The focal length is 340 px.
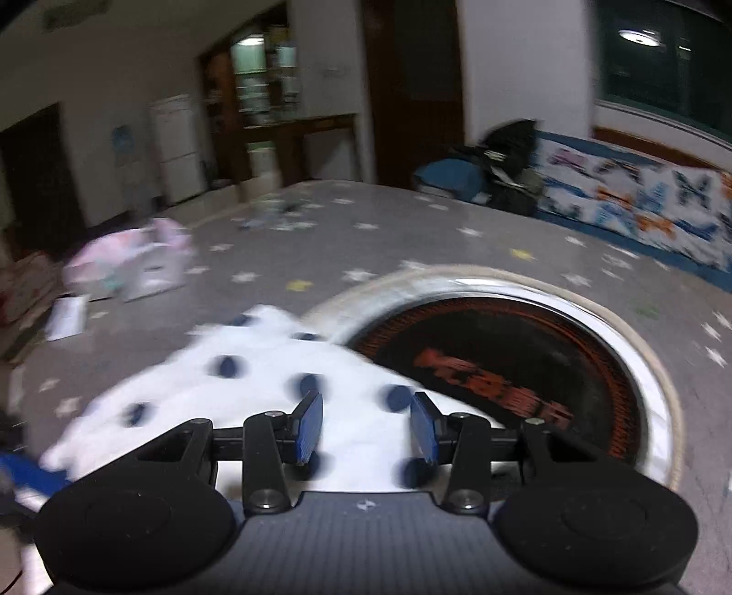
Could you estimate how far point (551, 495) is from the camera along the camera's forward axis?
0.051 meters

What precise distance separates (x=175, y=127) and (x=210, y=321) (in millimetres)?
4418

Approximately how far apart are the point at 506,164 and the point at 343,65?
171.4 centimetres

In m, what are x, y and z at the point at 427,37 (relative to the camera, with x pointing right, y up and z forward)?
(0.430, 1.938, 1.736)

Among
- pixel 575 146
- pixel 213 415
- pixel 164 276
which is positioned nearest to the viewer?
pixel 213 415

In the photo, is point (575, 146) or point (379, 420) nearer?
point (379, 420)

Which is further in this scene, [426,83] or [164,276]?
[426,83]

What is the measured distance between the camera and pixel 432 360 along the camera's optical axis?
23.8 centimetres

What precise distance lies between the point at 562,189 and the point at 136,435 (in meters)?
1.751

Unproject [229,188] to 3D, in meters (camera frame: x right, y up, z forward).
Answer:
(-1.762, 1.661, 3.921)

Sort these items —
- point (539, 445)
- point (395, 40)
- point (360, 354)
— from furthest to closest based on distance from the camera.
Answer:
point (395, 40) → point (360, 354) → point (539, 445)

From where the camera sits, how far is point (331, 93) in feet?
7.712

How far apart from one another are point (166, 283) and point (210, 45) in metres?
4.892

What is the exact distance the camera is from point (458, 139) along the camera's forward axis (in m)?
1.993

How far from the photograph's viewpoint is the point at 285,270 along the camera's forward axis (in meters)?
0.368

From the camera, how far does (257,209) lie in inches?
22.61

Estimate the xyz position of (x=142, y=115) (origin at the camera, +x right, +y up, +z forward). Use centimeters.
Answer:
(-292.9, 265.2, 315.0)

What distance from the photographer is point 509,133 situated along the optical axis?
59.36 inches

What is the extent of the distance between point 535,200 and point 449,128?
104.6 cm

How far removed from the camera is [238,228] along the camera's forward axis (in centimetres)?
50.6

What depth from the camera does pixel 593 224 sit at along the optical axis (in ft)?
4.037

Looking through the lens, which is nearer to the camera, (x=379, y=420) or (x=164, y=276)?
(x=379, y=420)

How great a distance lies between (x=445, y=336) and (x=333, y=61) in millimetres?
2837
